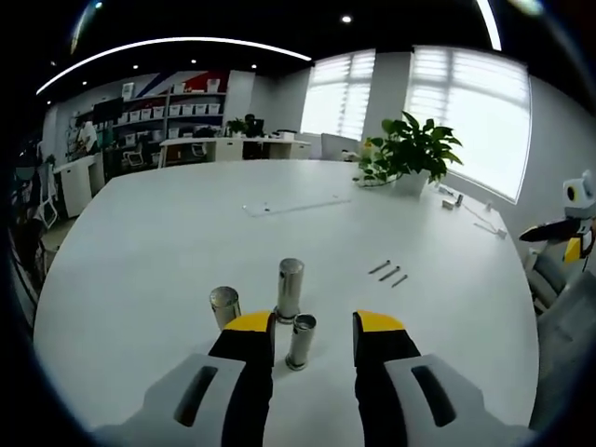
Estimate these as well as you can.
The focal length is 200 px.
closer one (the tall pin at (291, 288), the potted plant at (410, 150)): The tall pin
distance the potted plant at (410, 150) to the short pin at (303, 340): 80.7 centimetres
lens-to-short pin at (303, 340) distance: 11.1 centimetres
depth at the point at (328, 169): 96.1 centimetres
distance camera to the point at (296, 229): 34.2 centimetres
